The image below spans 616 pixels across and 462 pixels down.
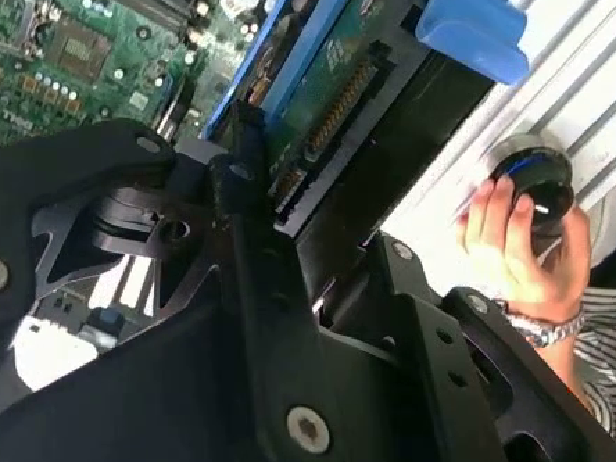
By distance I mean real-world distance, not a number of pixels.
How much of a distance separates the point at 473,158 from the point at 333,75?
394 millimetres

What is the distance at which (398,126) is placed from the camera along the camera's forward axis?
0.114 meters

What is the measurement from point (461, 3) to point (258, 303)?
6.6 centimetres

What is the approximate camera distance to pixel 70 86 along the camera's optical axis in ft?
1.358

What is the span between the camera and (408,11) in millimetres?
106

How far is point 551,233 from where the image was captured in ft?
1.596

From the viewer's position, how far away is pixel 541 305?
511mm

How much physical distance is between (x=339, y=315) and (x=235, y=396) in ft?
0.195

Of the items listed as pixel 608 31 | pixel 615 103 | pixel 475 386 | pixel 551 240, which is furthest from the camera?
pixel 551 240

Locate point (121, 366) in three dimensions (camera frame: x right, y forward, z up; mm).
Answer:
(-23, 68, -17)

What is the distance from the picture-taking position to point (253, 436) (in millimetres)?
62

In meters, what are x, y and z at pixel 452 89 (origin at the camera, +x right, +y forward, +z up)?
(0.028, 0.110, 0.028)

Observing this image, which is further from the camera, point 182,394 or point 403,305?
point 403,305

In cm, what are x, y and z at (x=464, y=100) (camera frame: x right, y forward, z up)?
(3.1, 11.0, 2.6)

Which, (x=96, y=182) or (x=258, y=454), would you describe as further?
(x=96, y=182)

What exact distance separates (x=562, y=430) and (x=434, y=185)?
1.359 feet

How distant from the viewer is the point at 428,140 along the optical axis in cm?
11.5

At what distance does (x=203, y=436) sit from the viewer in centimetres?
6.6

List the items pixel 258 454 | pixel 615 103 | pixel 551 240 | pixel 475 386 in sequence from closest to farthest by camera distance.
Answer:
pixel 258 454 < pixel 475 386 < pixel 615 103 < pixel 551 240

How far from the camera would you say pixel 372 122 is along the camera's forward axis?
0.115m

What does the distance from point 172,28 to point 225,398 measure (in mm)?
367

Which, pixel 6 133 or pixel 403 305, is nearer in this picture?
pixel 403 305

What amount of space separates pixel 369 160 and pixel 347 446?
0.218 ft
